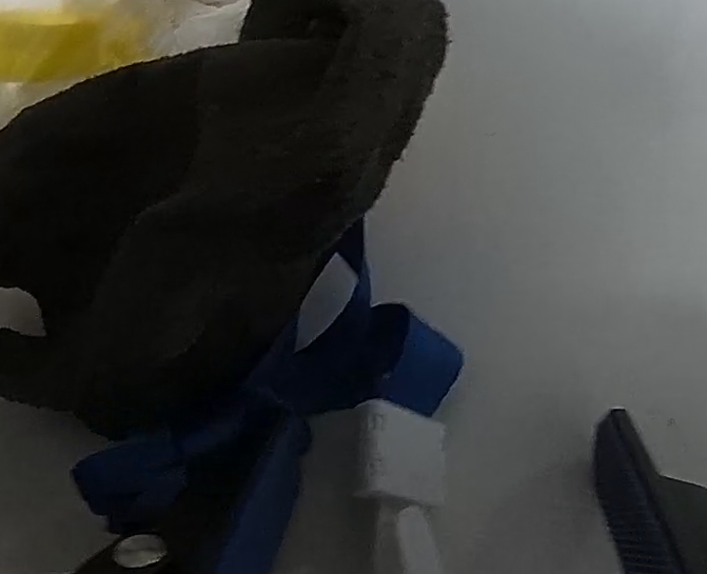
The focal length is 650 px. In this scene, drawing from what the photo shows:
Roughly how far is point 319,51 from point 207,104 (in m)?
0.021

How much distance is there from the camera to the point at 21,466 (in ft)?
0.432

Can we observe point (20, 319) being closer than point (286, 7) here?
No

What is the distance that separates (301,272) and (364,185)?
0.85 inches

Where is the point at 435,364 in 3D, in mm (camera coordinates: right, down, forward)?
(16, 15, 125)

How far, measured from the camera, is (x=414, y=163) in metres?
0.174

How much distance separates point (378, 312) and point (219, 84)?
55mm

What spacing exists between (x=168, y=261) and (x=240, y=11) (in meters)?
0.169

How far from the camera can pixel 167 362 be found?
0.106 m

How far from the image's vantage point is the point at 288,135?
0.307ft

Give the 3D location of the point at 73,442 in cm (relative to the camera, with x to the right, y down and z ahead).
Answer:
(-6.4, 3.5, 13.4)

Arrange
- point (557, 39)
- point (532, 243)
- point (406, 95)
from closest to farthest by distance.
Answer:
point (406, 95), point (532, 243), point (557, 39)

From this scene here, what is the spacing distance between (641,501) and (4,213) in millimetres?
125

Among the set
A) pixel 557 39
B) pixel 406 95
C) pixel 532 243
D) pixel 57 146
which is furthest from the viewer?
pixel 557 39

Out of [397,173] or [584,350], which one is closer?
[584,350]

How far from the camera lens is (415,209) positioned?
0.538 ft

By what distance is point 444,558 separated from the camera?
0.112 m

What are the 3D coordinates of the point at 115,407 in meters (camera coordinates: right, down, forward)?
(-0.045, 0.022, 0.113)

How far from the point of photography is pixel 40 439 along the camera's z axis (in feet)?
0.444

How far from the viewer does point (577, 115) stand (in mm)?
181

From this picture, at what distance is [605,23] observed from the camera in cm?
21.3

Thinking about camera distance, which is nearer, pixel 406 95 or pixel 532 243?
pixel 406 95

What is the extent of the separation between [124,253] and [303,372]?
45mm
